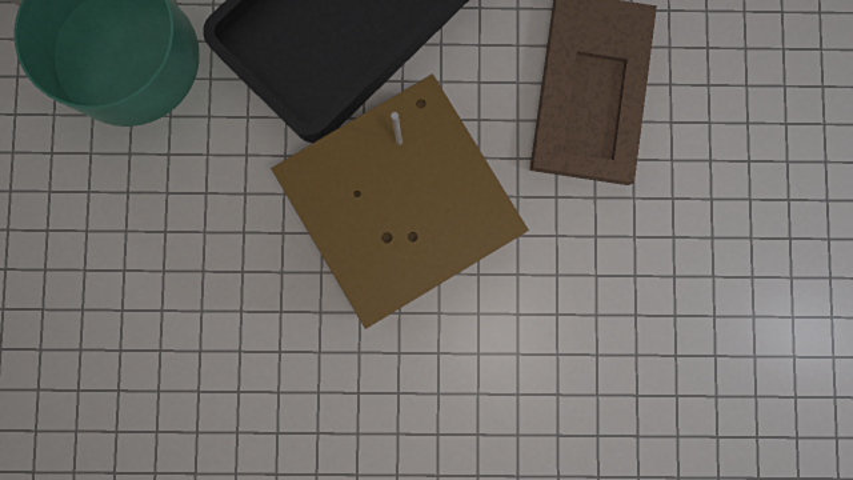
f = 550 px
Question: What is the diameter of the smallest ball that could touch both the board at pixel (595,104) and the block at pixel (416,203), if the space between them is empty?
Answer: Roughly 4.2 cm.

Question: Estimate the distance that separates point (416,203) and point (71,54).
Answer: Roughly 31.7 cm.

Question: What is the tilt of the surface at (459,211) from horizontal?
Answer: Roughly 0°.

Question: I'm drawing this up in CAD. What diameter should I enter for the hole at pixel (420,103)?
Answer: Roughly 0.7 cm.

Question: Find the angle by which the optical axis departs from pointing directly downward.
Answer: Roughly 4°.

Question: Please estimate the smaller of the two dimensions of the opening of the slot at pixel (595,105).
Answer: Roughly 4.1 cm.

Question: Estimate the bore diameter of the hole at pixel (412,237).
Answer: Roughly 0.7 cm.

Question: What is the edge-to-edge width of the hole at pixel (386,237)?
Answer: Roughly 0.7 cm.

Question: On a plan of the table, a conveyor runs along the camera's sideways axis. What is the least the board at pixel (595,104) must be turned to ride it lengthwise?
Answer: Roughly 81°.

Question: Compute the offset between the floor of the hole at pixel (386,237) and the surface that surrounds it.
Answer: Roughly 0.9 cm.

